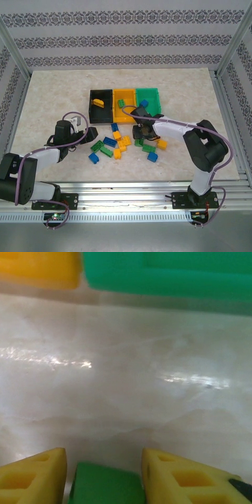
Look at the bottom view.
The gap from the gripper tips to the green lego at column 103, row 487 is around 17mm.
